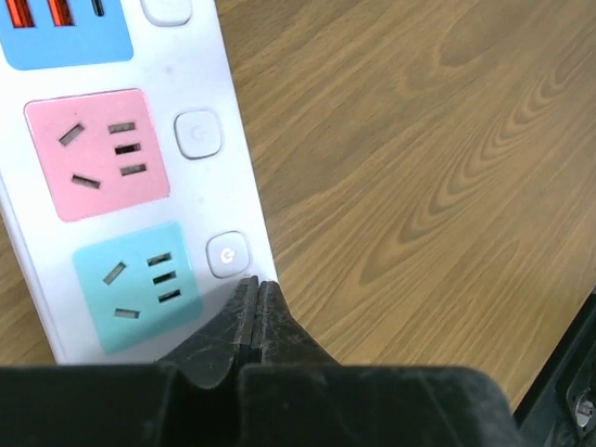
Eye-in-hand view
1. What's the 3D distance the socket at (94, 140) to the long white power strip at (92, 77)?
roughly 0.7 in
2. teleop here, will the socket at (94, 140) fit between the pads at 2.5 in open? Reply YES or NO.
YES
